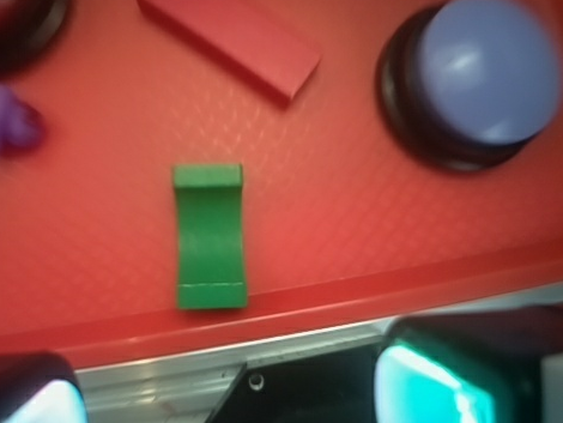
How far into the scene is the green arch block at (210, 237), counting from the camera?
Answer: ~17.6 cm.
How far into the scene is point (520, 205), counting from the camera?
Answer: ~22.0 cm.
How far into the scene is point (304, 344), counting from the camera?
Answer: ~17.9 cm.
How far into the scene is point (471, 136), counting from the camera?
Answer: ~18.9 cm.
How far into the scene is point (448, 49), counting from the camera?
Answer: ~18.7 cm.
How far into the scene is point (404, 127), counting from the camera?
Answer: ~20.5 cm.
